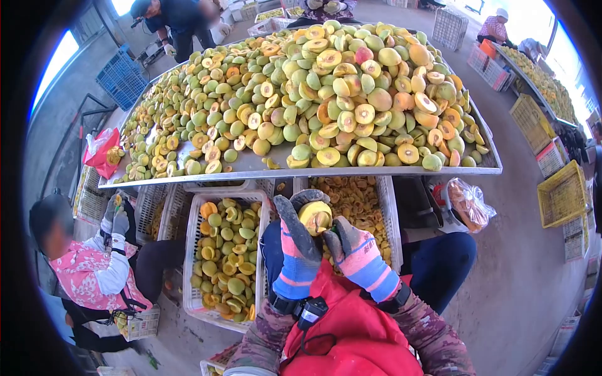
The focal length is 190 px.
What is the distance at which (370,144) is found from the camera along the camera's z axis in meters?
0.503

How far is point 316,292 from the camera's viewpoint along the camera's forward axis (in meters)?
0.430

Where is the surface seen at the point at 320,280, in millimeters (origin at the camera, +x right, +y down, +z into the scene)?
(11, 235, 466)

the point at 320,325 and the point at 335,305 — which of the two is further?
the point at 335,305

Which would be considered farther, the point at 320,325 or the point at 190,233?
the point at 190,233

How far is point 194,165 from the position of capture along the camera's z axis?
22.71 inches

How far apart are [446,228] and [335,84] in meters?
0.777

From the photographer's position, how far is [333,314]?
0.386 metres

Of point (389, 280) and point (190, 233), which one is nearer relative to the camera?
point (389, 280)

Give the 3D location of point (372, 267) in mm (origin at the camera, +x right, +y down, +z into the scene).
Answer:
(88, 122, 280)

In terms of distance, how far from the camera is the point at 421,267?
447 mm

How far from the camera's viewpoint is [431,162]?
450mm

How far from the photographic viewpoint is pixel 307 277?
274mm

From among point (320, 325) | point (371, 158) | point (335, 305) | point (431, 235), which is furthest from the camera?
point (431, 235)

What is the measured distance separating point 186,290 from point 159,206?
666 millimetres

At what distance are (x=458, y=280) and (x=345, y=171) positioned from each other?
16.52 inches

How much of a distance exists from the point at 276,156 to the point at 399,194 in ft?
1.786

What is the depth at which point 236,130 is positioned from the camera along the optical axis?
1.947ft

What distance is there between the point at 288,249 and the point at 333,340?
0.244 metres

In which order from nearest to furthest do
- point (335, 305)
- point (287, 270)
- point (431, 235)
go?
point (287, 270), point (335, 305), point (431, 235)

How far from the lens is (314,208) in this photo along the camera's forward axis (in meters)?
0.287

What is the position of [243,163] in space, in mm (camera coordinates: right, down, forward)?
(-247, -90, 615)

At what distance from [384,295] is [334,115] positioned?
450 mm
